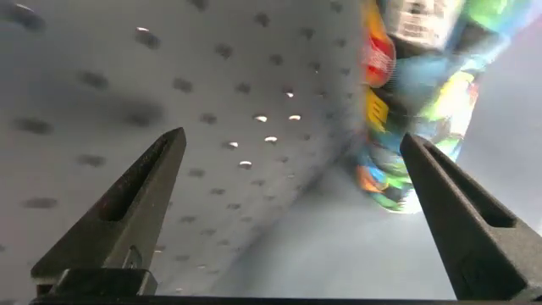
pixel x=389, y=282 z-depth ... 206 mm
pixel x=75, y=28 z-depth ... 91 mm
the back can @ x=416, y=101 z-depth ... 132 mm
pixel x=185, y=30 z-depth ... 116 mm
